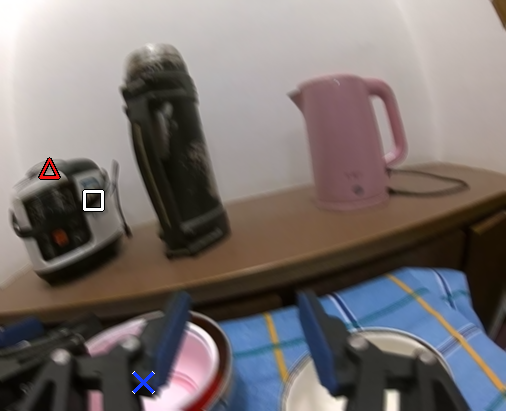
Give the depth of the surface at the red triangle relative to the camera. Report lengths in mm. 315 millimetres
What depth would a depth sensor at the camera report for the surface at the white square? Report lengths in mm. 357 millimetres
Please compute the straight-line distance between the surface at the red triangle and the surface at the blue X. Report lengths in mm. 428 millimetres
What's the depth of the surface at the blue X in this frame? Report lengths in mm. 56 millimetres
